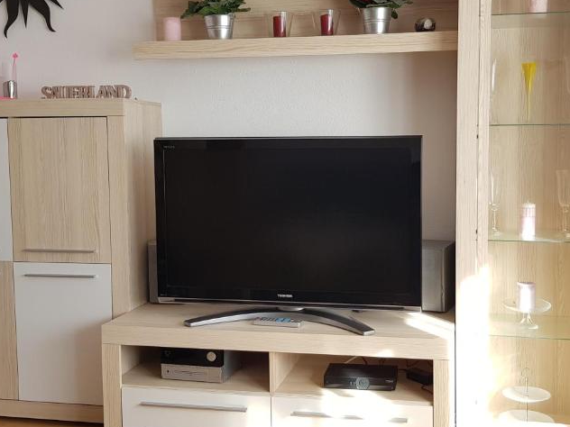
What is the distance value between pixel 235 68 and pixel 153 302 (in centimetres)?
105

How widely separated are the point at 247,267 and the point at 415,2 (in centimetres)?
125

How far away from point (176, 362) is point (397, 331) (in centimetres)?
85

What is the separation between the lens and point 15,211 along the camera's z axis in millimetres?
3229

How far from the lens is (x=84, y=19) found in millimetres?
3512

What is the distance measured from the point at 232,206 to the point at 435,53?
1.03m

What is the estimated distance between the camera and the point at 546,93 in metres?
2.85

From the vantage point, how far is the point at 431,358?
2683mm

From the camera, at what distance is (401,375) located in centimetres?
301

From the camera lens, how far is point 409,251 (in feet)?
9.38

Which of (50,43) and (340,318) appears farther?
(50,43)

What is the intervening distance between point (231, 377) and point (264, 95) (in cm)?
119

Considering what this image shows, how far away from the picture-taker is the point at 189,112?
3.43 m

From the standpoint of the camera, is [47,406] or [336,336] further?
[47,406]

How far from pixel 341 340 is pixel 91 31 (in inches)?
70.8

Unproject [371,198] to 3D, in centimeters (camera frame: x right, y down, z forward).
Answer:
(32, -5, 287)

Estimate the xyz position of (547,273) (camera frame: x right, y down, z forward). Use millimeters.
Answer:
(1009, 231, 2951)

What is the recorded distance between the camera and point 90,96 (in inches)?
128

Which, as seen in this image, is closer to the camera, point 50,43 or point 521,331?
point 521,331

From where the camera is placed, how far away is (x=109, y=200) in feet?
10.2

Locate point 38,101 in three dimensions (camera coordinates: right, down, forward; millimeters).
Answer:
(-975, -445, 3159)
